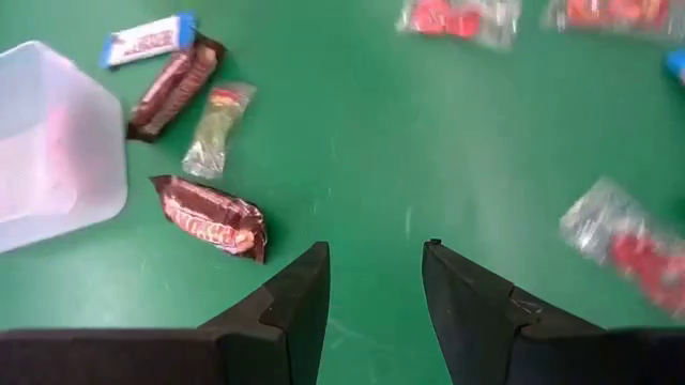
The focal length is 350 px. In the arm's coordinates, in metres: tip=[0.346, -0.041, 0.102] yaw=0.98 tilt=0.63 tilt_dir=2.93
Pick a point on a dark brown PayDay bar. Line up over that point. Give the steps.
Dark brown PayDay bar: pixel (167, 97)
Spot straight below the gripper: (409, 265)
Gap right in the picture ≈ -0.166 m
Gap up in the picture ≈ 0.122 m
Picture right, in the arm's axes = (cos(yaw), sin(yaw)) = (cos(0.98), sin(0.98)) = (0.557, 0.830)
Picture up, in the arm's axes = (-sin(yaw), cos(yaw)) = (-0.830, 0.557)
Move = gap right × picture right + gap up × picture up = -0.166 × (0.557, 0.830) + 0.122 × (-0.830, 0.557) = (-0.194, -0.070) m
Goal = tip + move = (0.346, -0.041) + (-0.194, -0.070) = (0.152, -0.111) m
Length of the move = √((-0.194)² + (-0.070)²) = 0.206 m
Lined up before moving (within 0.02 m)? 0.206 ≥ 0.02, so no
